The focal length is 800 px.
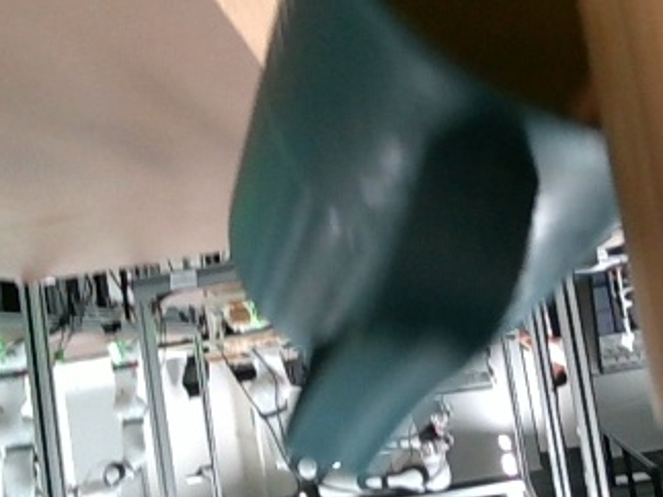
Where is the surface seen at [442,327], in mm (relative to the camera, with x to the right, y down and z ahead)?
(19, 13, 134)

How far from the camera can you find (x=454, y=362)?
0.139m

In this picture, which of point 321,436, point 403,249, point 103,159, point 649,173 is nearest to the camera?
point 649,173

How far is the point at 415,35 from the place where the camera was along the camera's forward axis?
0.347 ft

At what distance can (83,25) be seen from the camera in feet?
2.084

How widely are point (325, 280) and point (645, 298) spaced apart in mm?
67

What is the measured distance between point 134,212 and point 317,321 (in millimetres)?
1195

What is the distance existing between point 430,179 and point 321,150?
0.81 inches

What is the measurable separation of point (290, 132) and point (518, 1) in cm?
4.5

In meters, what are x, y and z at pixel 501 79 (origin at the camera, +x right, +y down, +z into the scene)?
(0.023, -0.023, 0.104)

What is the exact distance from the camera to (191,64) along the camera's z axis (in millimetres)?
736

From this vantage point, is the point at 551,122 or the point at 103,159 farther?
the point at 103,159

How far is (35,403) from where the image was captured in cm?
200.2

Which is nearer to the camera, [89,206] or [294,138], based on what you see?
[294,138]

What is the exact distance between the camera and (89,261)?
1.688 metres

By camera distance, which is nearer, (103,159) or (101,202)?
(103,159)

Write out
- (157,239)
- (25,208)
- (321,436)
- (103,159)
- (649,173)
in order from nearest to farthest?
1. (649,173)
2. (321,436)
3. (103,159)
4. (25,208)
5. (157,239)

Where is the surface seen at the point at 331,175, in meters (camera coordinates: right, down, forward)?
(0.000, -0.012, 0.129)

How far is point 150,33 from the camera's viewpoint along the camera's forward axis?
66.0 cm

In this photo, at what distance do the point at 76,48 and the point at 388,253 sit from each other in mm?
603

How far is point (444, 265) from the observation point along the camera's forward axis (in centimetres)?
12.6

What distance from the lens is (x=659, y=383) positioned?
0.087 m

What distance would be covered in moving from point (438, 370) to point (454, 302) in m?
0.018
